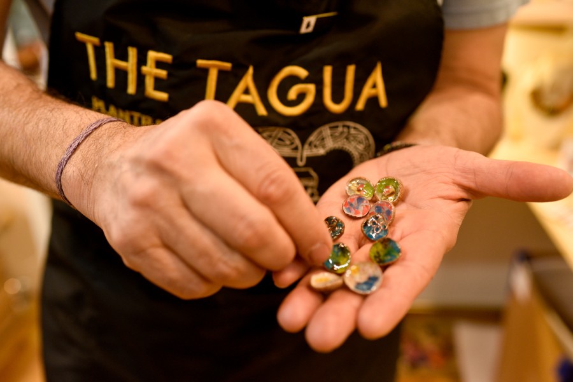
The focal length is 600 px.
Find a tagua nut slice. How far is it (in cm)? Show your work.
Location: (363, 278)
Opposite edges: (344, 280), (381, 274)
Size in pixels = √((381 − 344)² + (280 − 274)²) = 37 px
True size ≈ 1.9 cm
Depth = focal length × true size ÷ size in pixels = 600 × 1.9 ÷ 37 = 30.8 cm
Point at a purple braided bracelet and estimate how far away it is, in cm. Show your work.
Location: (73, 149)
Opposite edges: (56, 186), (102, 118)
Size in pixels = √((102 − 56)² + (186 − 118)²) = 82 px
True size ≈ 4.2 cm
Depth = focal length × true size ÷ size in pixels = 600 × 4.2 ÷ 82 = 30.7 cm
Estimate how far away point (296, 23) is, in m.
0.369
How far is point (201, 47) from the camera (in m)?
0.360
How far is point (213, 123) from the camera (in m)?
0.267
